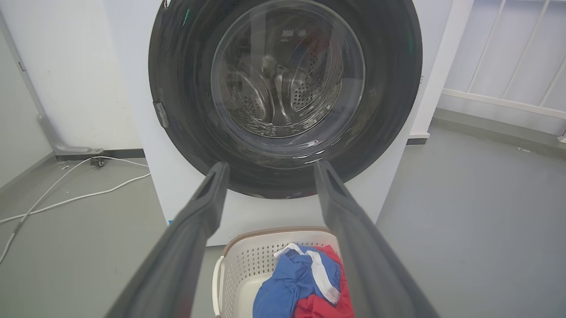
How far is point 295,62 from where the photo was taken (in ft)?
1.469

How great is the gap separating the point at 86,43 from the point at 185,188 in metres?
0.787

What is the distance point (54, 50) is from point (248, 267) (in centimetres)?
108.2

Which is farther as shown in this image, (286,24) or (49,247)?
(49,247)

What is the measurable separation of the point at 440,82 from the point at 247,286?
1.314m

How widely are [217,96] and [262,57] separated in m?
0.118

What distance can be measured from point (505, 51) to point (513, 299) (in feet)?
5.229

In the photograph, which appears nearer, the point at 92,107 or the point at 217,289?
the point at 217,289

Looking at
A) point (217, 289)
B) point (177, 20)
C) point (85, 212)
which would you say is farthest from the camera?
point (85, 212)

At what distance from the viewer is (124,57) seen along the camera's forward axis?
365mm

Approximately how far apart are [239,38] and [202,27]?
6.8 cm

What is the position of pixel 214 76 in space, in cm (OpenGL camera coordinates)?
(-12.6, 14.7, -41.6)

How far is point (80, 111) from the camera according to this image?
94.2 centimetres

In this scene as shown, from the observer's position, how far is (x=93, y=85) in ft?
2.937

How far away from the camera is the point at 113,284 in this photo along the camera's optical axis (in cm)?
56.0

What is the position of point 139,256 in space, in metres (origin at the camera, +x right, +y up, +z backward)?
(-0.409, -0.303, -0.625)

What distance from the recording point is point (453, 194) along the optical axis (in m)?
0.909

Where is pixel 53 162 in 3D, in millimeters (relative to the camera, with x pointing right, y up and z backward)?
(-1080, -46, -998)

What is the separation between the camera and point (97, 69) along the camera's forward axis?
865 millimetres

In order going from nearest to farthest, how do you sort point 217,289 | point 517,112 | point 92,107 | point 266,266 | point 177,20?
point 177,20 → point 217,289 → point 266,266 → point 92,107 → point 517,112

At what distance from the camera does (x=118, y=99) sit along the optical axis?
94.1cm

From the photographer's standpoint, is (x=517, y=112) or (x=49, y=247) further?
(x=517, y=112)

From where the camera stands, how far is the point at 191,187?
1.685ft
